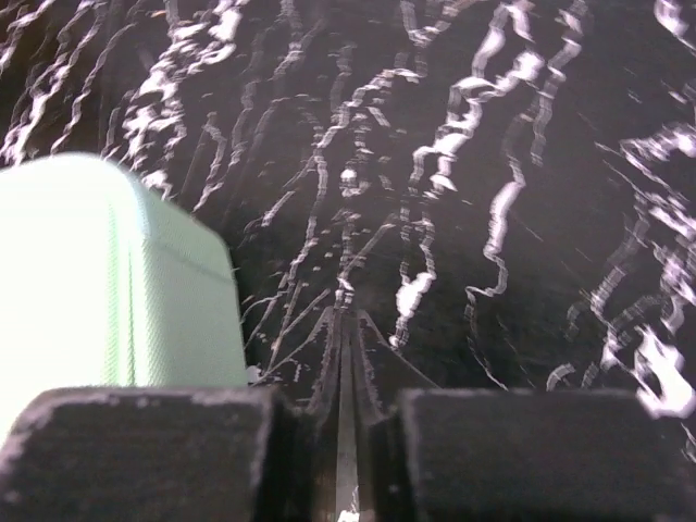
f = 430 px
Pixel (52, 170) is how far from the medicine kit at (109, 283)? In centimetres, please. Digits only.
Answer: 6.5
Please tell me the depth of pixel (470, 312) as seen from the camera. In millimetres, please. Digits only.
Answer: 227
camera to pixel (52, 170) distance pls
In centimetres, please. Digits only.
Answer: 18.4
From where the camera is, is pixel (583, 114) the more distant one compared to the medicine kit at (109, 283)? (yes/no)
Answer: yes
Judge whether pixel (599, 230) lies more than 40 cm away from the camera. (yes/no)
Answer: no
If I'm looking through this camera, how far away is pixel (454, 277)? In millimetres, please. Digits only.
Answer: 233
